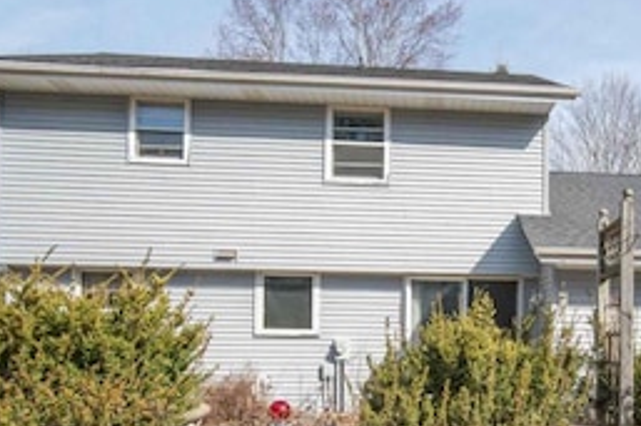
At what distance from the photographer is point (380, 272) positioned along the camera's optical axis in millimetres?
12239

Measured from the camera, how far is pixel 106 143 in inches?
524

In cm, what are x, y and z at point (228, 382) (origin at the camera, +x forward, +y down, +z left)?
(1173, 259, 134)

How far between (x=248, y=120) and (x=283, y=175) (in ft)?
3.39

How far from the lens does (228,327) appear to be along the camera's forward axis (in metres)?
12.6

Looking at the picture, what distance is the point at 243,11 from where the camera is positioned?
31086 millimetres

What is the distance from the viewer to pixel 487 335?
19.4 ft

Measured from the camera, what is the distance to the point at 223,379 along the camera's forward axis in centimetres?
1205

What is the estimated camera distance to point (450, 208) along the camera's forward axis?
12.3 m

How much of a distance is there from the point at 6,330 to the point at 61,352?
0.45m

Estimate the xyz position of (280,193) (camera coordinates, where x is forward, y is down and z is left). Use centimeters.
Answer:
(1273, -27, 55)

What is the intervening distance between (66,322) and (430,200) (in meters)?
6.65

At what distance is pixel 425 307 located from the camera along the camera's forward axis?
12.2m

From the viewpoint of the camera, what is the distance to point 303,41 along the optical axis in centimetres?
3041

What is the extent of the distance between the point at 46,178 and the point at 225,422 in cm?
497

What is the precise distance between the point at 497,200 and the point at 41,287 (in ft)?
23.5

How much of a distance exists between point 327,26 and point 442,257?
1960cm

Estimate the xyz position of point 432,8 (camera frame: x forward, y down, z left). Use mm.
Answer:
(29021, -7480, -4330)
